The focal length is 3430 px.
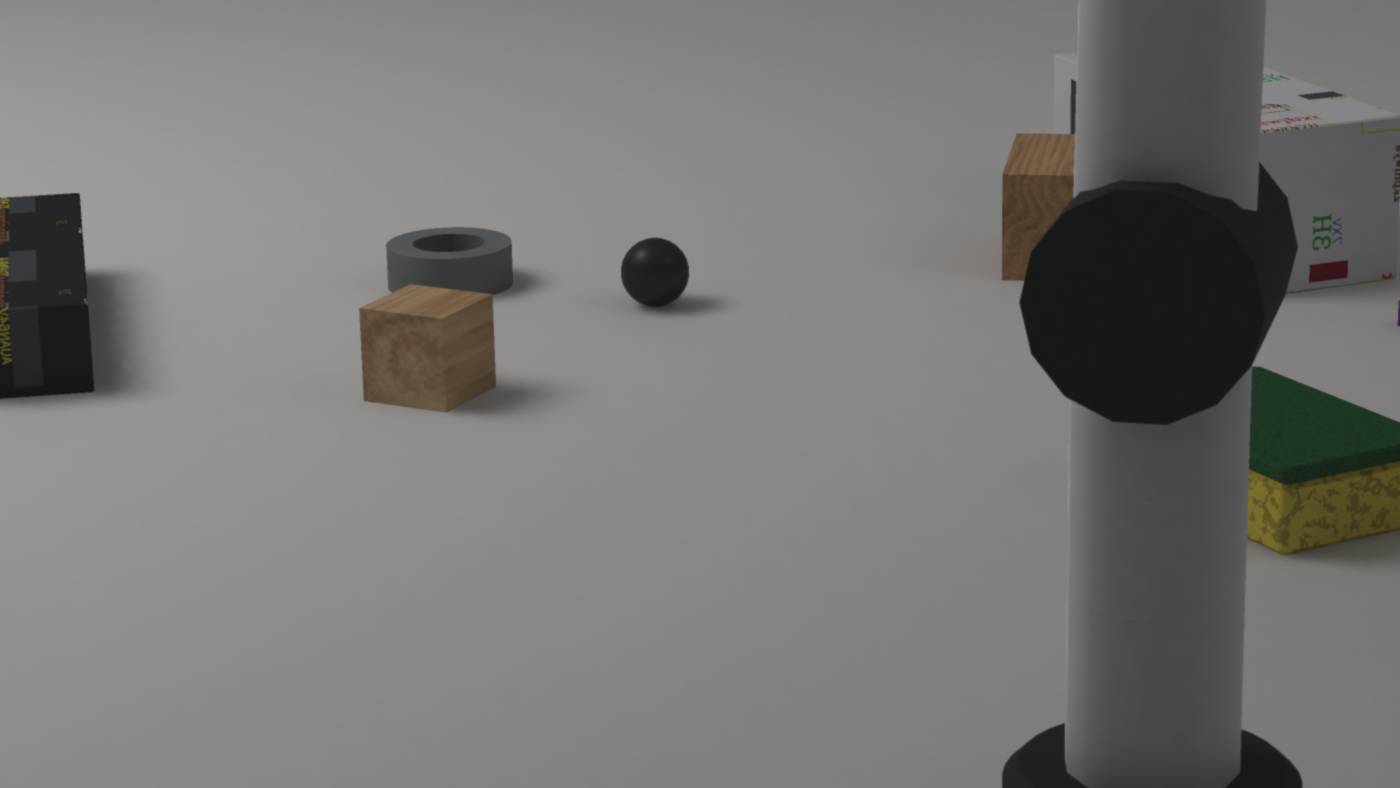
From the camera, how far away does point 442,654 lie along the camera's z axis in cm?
109.0

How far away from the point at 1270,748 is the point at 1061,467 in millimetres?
346

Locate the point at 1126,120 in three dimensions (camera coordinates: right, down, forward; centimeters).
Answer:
(10.4, -6.7, 83.8)

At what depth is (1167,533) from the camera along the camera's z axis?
865 millimetres

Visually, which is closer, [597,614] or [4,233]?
[597,614]

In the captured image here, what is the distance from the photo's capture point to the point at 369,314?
133.9cm

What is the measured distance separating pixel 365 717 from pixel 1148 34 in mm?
352

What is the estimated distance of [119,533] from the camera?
1.21 m

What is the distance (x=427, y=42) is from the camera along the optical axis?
2.04m

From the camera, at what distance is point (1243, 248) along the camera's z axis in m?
0.83

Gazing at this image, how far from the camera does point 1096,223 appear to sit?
0.84m

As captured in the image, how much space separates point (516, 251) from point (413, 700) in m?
0.54

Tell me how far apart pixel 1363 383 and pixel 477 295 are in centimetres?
35.1

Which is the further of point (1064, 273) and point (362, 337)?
point (362, 337)

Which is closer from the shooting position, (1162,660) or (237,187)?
(1162,660)

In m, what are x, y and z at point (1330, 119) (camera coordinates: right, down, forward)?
(0.270, -0.117, 1.467)

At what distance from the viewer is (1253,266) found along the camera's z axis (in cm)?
82.8

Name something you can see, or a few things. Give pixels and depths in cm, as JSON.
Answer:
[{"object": "block", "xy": [1033, 195], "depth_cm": 149.1}, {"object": "cube", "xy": [427, 348], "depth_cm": 133.1}]
